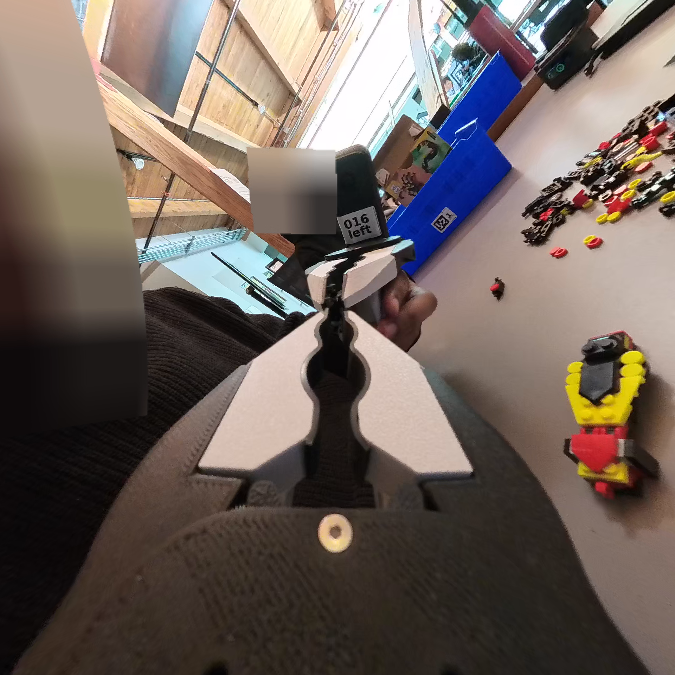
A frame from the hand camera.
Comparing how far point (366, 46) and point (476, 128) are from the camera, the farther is point (366, 46).
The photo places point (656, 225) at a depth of 19 centimeters.
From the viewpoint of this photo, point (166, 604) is 4 centimeters away.
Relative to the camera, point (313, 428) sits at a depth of 7 centimeters.
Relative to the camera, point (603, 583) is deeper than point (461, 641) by 7 centimeters.
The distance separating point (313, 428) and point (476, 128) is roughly 59 centimeters.
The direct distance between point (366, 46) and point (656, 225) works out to 680 centimeters.
